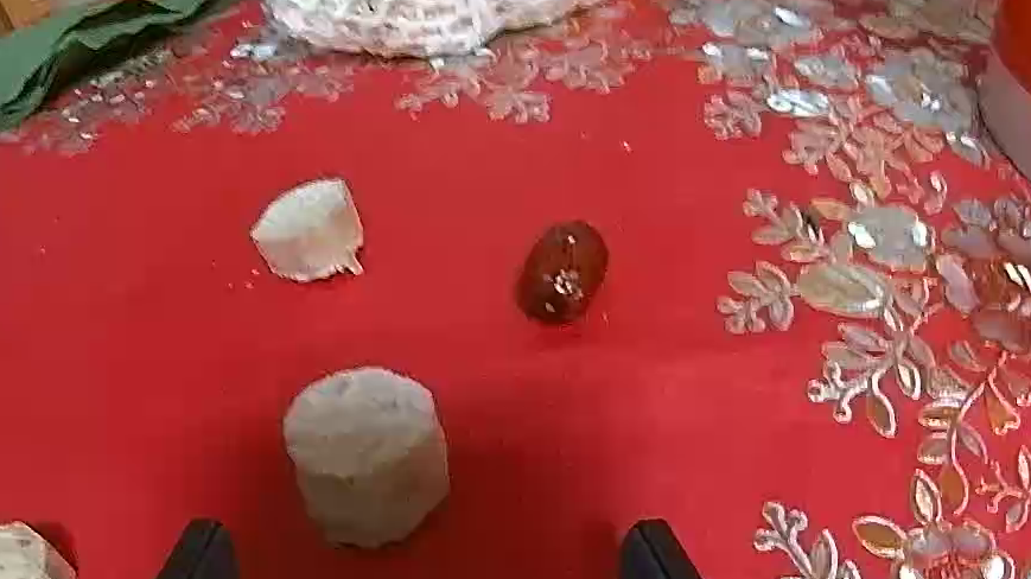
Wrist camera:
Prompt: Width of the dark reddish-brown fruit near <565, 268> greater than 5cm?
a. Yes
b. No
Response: b

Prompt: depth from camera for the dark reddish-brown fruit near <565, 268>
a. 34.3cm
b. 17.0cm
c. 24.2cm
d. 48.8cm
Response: b

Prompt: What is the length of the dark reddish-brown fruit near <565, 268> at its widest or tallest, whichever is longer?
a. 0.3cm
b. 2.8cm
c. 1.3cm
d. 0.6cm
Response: b

